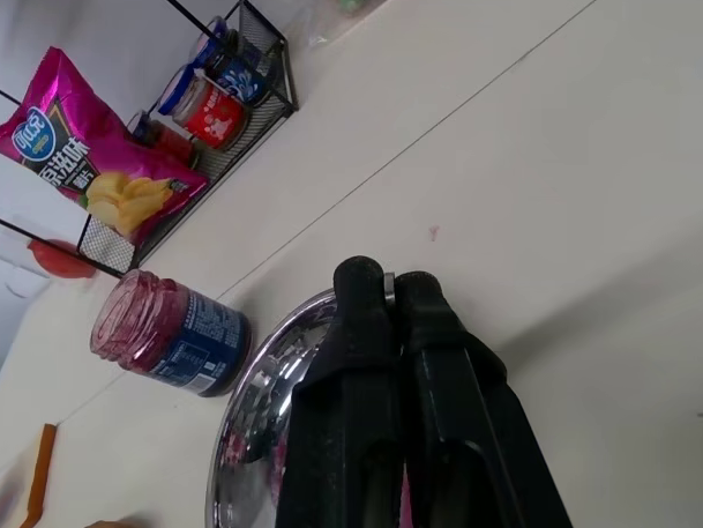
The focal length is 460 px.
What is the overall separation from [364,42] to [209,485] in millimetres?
368

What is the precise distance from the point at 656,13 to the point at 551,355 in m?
0.165

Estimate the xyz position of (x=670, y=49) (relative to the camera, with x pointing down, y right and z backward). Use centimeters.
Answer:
(-9.0, 13.4, -19.0)

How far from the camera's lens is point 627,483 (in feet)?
0.431

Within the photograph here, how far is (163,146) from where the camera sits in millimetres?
527

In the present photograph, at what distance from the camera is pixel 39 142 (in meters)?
0.436

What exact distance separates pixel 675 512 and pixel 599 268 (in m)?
0.078

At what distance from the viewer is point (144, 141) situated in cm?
51.4

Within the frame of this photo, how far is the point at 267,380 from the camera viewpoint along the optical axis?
21.3cm

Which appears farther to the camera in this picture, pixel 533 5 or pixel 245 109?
pixel 245 109

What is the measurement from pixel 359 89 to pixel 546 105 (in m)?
0.182

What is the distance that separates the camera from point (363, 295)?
3.43 inches

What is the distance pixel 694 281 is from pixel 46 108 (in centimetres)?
51.8

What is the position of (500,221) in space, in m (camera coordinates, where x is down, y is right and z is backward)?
(-0.019, 0.067, -0.206)

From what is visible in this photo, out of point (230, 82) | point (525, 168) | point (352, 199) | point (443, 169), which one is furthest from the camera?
point (230, 82)

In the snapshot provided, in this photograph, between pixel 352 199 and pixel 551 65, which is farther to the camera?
pixel 352 199

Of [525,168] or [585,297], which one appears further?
[525,168]

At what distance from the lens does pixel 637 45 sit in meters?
0.202

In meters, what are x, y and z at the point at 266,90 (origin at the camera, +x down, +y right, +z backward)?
(-0.189, -0.093, -0.486)

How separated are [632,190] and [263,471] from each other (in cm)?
19.0

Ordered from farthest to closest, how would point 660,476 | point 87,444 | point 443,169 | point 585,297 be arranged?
point 87,444
point 443,169
point 585,297
point 660,476

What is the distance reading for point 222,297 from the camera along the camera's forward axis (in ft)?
1.162

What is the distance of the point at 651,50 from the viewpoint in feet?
0.643
